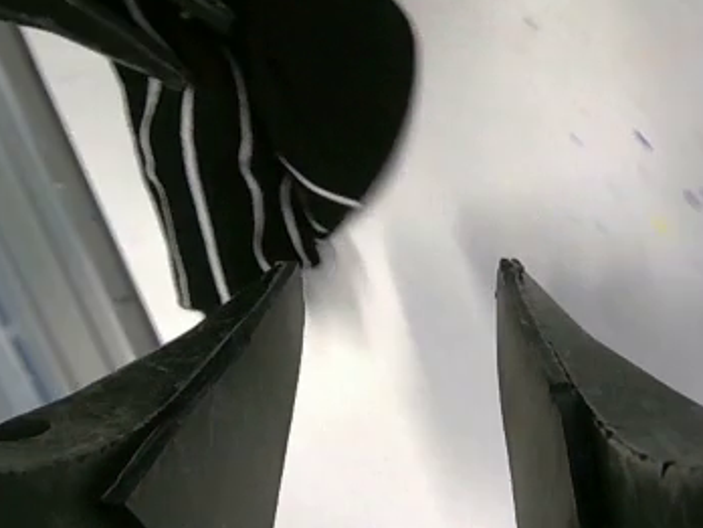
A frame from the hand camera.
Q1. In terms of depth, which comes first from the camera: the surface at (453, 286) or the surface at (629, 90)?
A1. The surface at (629, 90)

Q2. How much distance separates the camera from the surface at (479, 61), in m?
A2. 0.157m

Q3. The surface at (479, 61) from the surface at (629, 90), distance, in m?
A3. 0.031m

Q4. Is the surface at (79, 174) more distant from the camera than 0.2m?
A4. Yes

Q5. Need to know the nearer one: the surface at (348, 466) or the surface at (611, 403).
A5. The surface at (611, 403)

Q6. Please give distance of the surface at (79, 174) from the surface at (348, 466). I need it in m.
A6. 0.122m

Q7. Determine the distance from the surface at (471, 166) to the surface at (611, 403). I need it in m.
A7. 0.094m

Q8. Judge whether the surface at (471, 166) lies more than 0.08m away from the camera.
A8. Yes

